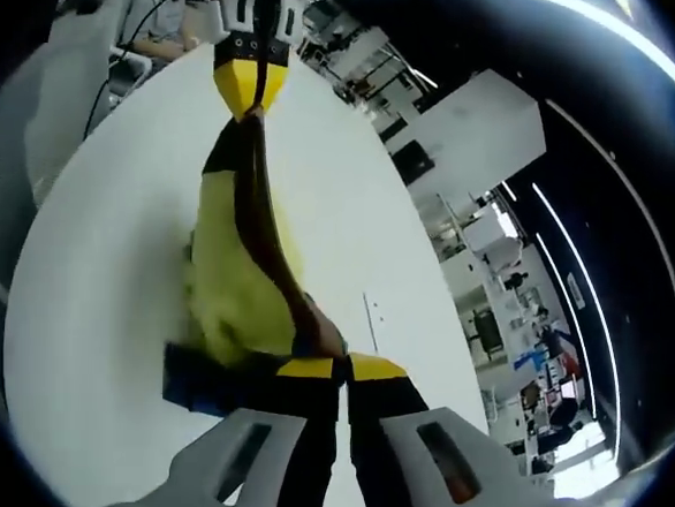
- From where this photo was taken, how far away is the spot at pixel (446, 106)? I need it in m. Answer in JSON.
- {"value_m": 2.66}
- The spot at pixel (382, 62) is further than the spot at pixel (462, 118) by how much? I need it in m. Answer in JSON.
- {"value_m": 1.93}
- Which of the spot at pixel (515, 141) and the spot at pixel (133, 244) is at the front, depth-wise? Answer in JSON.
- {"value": "spot at pixel (133, 244)"}
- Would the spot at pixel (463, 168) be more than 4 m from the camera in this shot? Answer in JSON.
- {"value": false}
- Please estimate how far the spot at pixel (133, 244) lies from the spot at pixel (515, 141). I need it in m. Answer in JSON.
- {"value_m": 3.52}
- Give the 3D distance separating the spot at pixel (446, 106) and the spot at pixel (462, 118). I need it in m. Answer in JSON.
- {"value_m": 0.36}
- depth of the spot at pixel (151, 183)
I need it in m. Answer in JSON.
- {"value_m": 0.26}
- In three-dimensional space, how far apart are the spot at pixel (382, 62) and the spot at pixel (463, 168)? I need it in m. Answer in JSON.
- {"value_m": 3.93}
